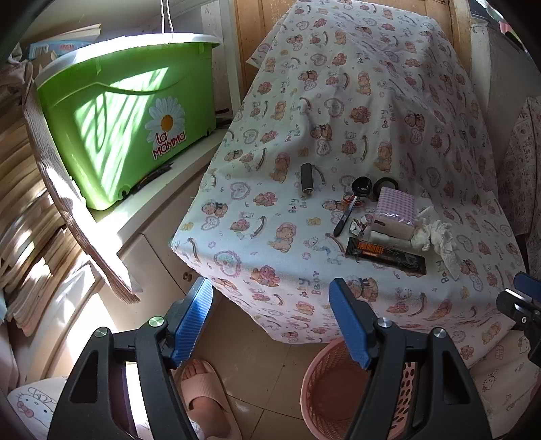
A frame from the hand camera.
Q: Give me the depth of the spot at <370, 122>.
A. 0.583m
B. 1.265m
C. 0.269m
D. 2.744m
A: C. 0.269m
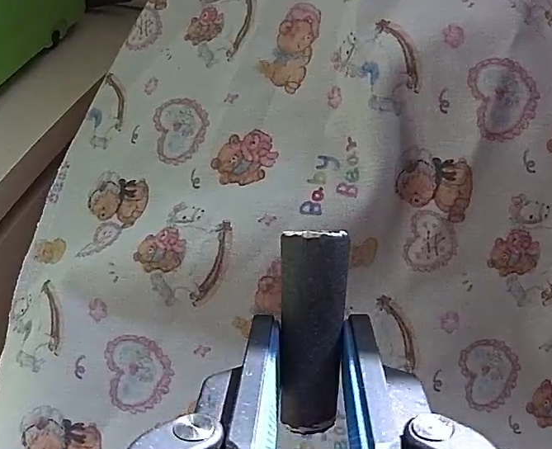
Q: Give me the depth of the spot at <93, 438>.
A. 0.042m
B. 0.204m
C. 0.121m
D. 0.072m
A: B. 0.204m
